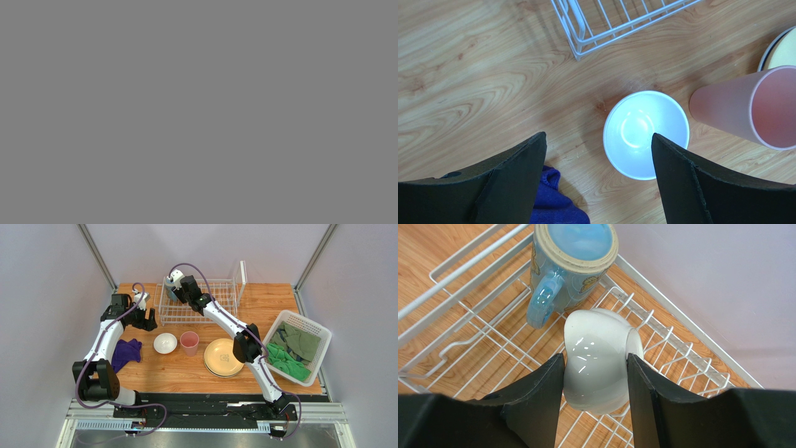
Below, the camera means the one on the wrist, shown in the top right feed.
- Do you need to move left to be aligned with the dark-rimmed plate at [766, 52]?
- No.
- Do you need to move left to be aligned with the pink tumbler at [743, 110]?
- No.
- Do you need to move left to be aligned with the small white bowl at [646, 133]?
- No.
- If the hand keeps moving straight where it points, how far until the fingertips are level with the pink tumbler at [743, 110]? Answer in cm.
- 5.7 cm.
